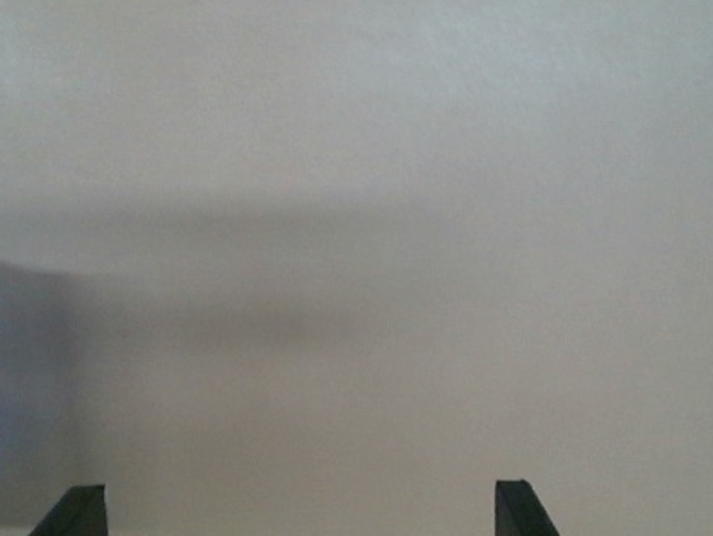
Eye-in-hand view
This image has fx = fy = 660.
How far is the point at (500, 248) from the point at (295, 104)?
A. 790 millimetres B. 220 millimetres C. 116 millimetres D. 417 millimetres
B
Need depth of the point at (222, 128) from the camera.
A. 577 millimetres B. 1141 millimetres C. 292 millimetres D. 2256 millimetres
A
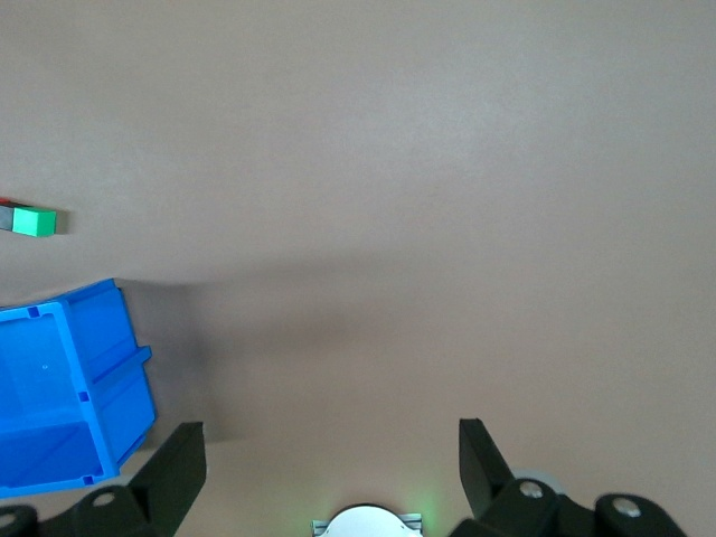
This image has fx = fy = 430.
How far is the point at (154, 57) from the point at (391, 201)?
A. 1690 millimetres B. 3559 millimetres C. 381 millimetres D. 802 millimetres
C
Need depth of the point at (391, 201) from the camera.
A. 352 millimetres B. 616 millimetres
B
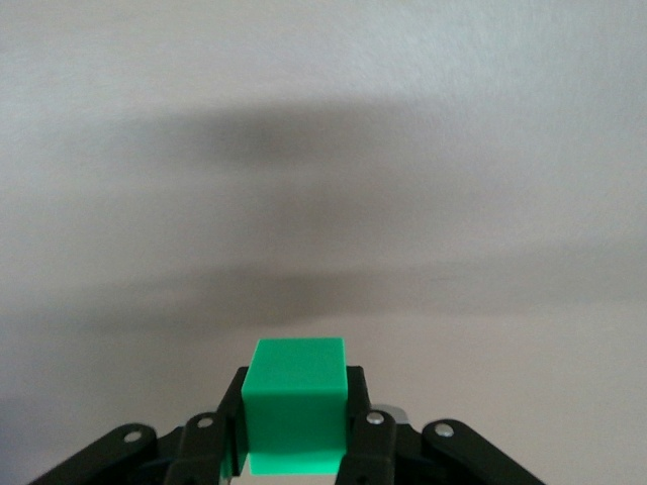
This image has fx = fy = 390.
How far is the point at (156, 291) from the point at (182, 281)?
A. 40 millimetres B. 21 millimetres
B
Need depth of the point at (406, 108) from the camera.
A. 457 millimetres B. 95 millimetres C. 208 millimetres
C
